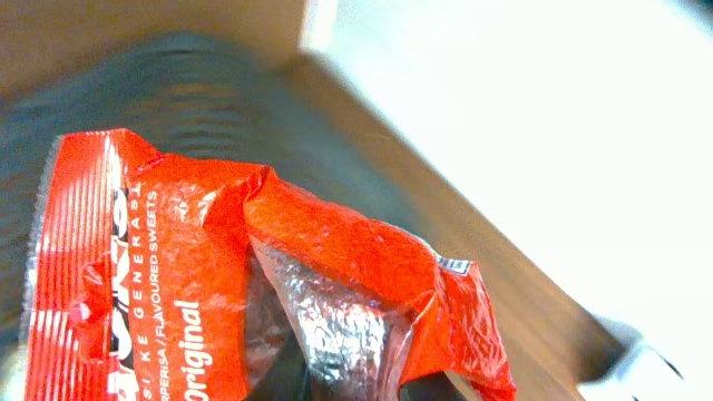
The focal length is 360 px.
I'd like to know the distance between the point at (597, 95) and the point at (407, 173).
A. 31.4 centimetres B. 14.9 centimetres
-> A
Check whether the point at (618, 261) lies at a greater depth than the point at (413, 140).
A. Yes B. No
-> B
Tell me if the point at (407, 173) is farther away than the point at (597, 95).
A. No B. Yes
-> B
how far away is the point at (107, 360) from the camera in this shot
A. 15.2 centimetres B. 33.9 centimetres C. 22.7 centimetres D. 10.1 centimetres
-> D
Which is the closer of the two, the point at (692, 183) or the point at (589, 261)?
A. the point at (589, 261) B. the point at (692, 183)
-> B
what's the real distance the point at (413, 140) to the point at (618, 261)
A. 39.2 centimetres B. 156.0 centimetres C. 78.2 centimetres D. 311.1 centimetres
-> A
